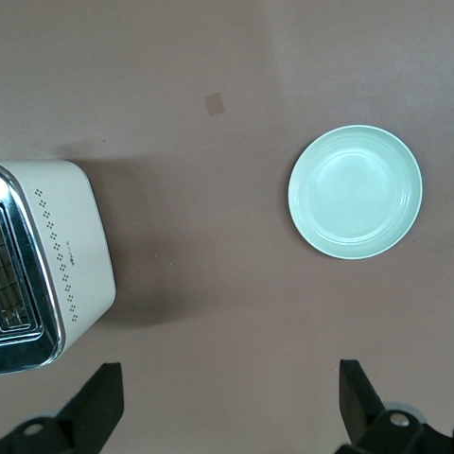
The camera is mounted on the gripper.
### Would the toaster appear on the right or left if this photo were shown unmirrored?
a: right
b: left
b

### If I add a logo on one half, which half keeps it off the toaster, right or left?
a: right
b: left
a

